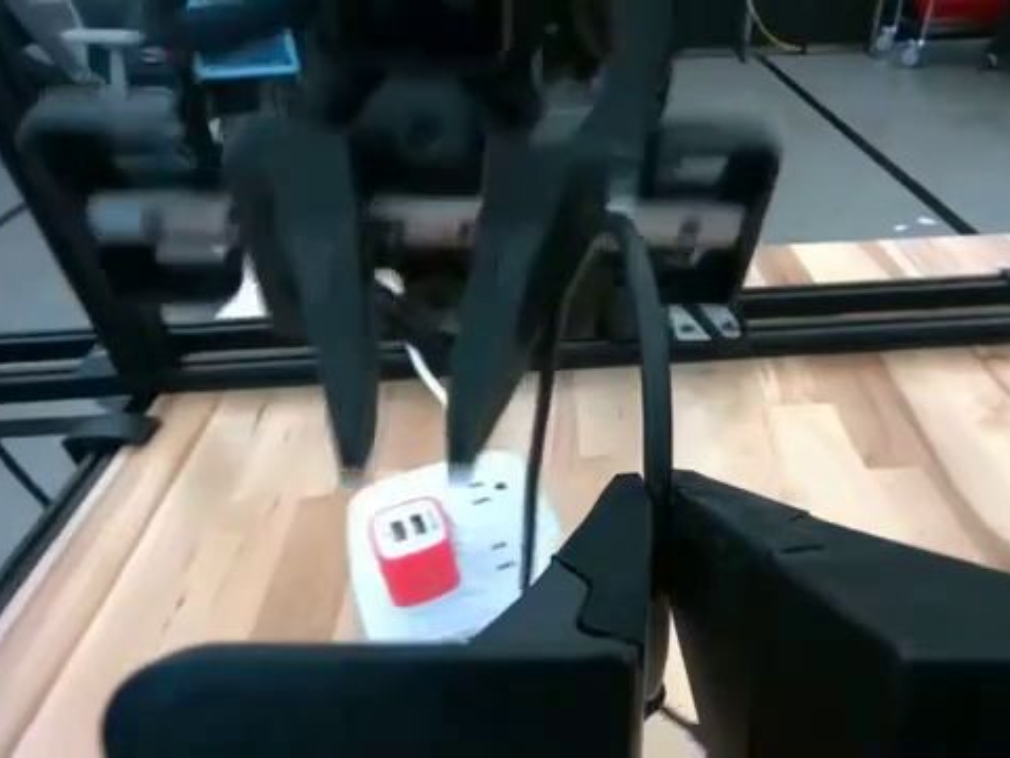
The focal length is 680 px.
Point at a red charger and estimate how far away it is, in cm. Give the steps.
Location: (411, 527)
Endpoints: (402, 504), (431, 599)
Size in the image = √((431 - 402)² + (599 - 504)²) = 99 px
Real size ≈ 4.4 cm
Distance from the camera = focal length · real size / size in the image = 680 · 4.4 / 99 = 30.2 cm
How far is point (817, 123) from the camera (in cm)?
324.1
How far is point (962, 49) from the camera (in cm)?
388.2
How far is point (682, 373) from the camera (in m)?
0.51
